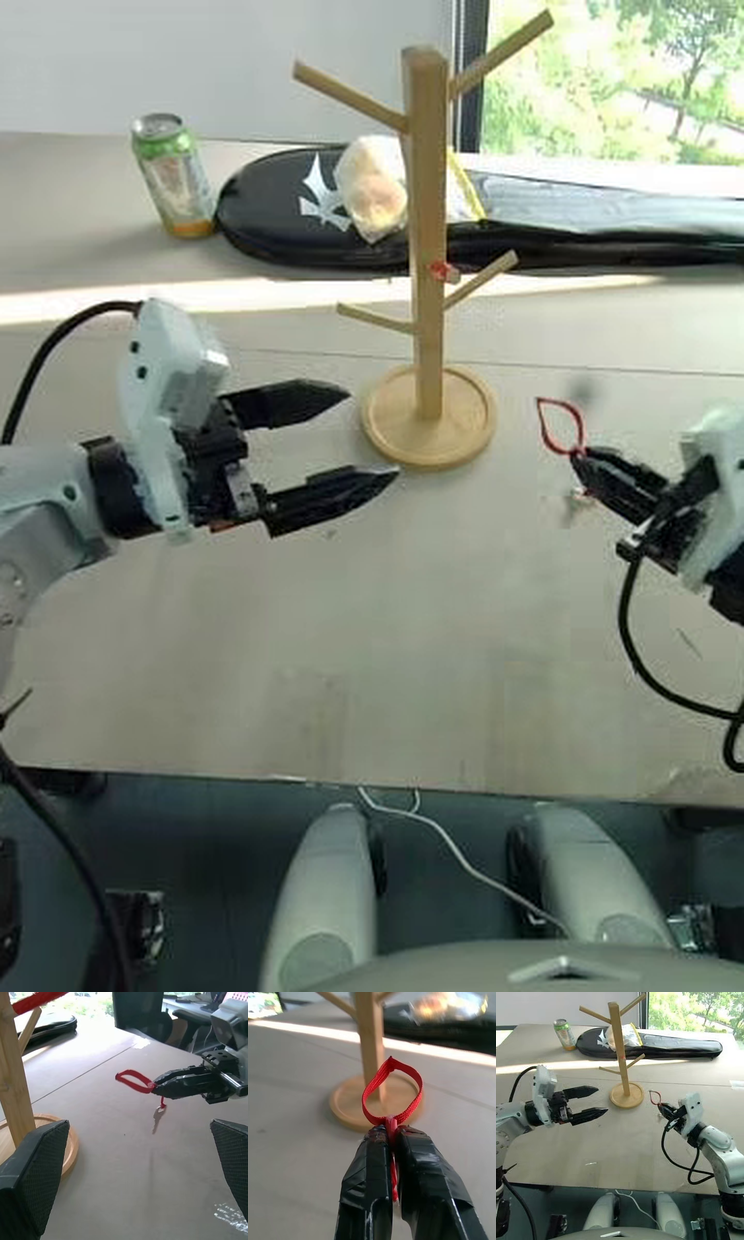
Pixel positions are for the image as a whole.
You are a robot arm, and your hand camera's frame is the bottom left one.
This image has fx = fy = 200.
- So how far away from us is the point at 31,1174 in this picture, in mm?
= 62
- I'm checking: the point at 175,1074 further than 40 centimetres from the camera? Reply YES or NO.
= NO
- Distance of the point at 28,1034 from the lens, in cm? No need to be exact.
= 20
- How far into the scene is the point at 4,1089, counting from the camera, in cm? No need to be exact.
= 19
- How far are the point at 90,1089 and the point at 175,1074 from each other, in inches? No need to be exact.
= 8
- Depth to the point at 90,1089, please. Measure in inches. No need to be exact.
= 16
